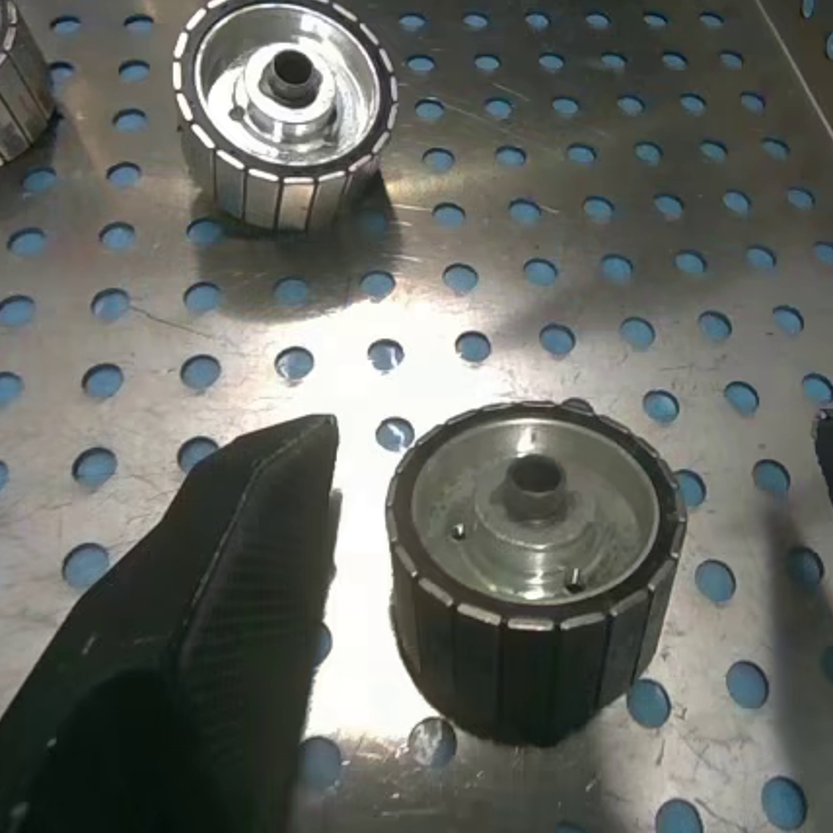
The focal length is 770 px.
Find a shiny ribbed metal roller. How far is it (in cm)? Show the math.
Location: (283, 82)
Endpoints: (180, 108), (396, 108)
Apparent span = 396 - 180 = 216 px
Real span ≈ 3.4 cm
Distance = focal length × real span / apparent span = 770 × 3.4 / 216 = 12.1 cm
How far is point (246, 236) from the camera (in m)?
0.136
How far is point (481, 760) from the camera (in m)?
0.097
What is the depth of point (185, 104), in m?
0.118
